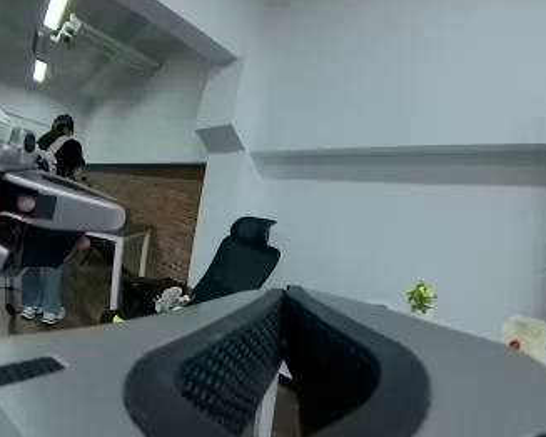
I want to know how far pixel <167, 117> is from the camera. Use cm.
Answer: Approx. 252.9 cm
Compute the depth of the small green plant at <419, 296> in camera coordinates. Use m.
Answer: Approx. 0.821 m
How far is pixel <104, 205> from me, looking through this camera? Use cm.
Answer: Approx. 16.4 cm
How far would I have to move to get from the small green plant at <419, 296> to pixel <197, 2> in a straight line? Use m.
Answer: Approx. 2.021 m
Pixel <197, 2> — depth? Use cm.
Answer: Approx. 124.9 cm
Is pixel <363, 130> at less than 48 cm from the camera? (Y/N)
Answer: N
